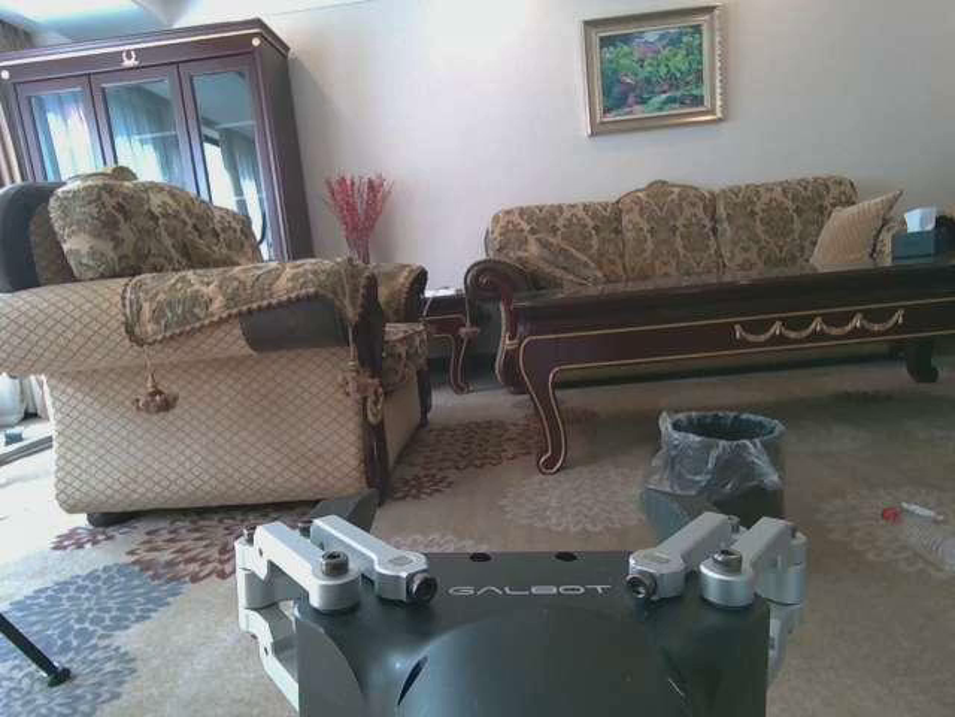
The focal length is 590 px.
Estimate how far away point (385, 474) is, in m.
1.620
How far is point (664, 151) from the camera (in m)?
3.482
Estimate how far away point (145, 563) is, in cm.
135.9
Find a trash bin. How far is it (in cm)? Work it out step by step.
Location: (718, 462)
Opposite edges: (649, 475), (782, 475)
Span in pixels = 782 − 649 = 133 px
True span ≈ 23.0 cm
Distance = focal length × true span ÷ span in pixels = 590 × 23.0 ÷ 133 = 102.0 cm
